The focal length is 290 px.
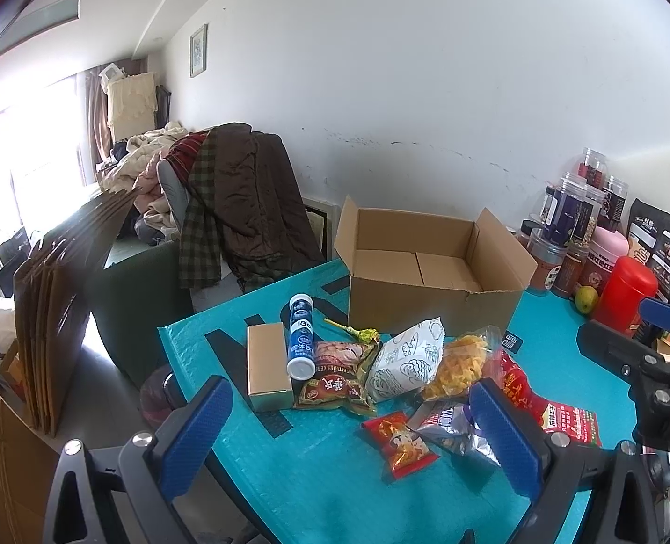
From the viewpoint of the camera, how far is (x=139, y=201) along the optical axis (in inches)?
52.13

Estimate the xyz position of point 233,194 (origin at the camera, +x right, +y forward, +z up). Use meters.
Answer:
(-0.304, 0.801, 0.233)

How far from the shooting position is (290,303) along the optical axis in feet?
1.281

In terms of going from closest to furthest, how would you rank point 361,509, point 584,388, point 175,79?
point 361,509 < point 584,388 < point 175,79

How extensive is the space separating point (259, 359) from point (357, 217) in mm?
321

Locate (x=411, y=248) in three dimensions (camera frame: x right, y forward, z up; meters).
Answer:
(0.150, 0.554, 0.047)

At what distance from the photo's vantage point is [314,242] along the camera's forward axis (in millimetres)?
1046

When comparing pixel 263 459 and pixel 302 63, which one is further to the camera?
pixel 302 63

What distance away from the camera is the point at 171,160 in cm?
70.3

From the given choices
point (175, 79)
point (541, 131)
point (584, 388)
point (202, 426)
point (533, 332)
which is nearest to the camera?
point (202, 426)

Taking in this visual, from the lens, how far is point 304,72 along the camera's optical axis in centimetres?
91.6

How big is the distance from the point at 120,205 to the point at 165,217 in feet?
1.676

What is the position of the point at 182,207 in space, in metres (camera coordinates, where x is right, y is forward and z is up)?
(-0.443, 0.738, 0.193)

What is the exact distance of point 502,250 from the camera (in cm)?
40.0

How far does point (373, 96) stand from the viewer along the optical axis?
2.539 feet

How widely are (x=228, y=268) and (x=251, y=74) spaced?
998 millimetres

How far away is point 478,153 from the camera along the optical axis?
2.057 feet

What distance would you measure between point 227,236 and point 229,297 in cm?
18.3

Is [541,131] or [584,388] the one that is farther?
[541,131]

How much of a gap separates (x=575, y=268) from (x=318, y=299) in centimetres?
49.4

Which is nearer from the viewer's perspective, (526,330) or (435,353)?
(435,353)

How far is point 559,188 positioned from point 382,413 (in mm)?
457

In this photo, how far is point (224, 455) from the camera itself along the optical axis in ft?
0.713
